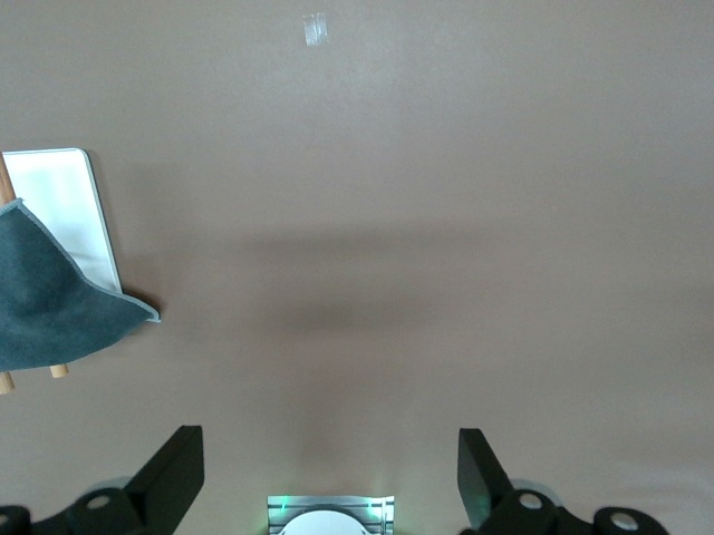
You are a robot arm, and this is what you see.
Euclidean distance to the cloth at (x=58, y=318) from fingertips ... 423 mm
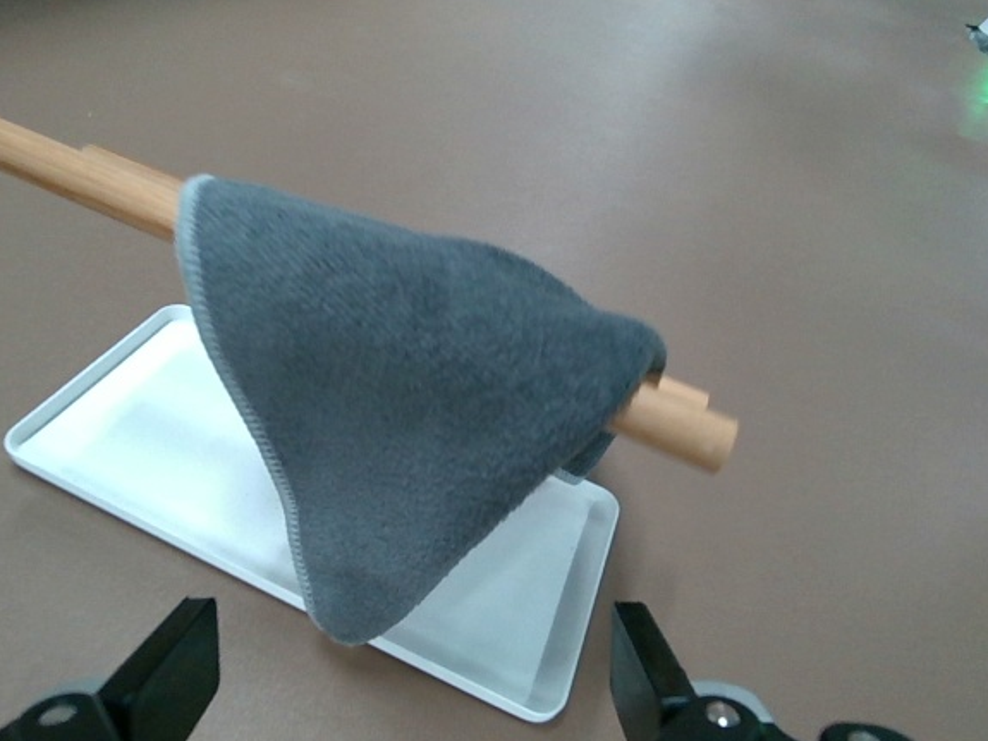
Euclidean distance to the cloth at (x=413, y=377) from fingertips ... 59 mm
